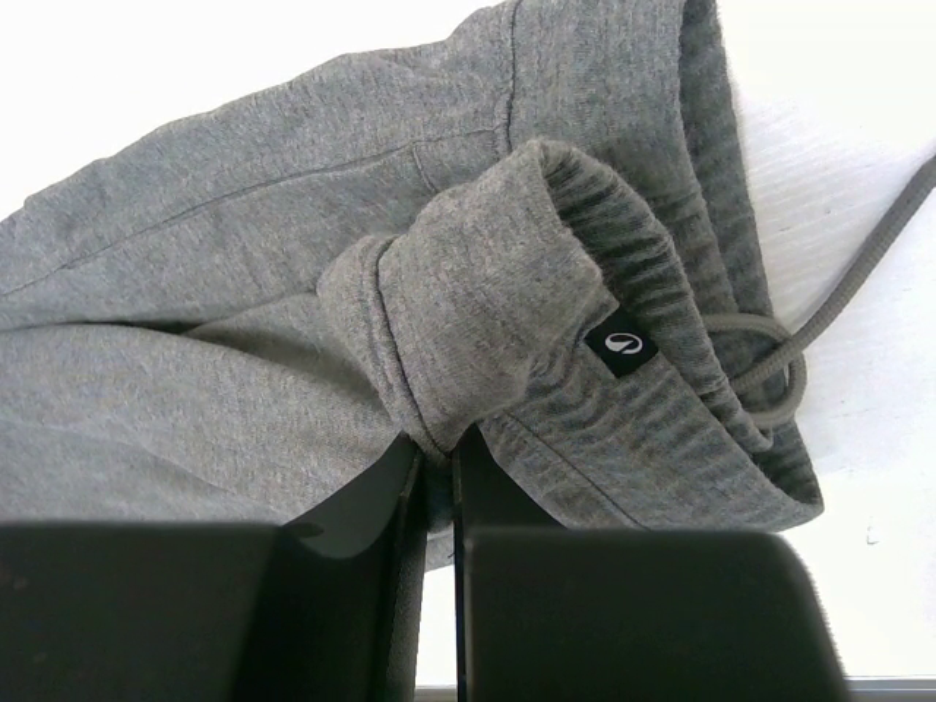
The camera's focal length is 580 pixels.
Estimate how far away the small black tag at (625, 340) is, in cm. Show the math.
Real size ≈ 1.3 cm
Edges: (603, 360), (638, 329)
Size in pixels = √((638 − 603)² + (360 − 329)²) = 47 px
Depth = focal length × real size / size in pixels = 580 × 1.3 / 47 = 16.0 cm
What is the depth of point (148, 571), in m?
0.032
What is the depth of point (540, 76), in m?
0.158
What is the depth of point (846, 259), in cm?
17.5
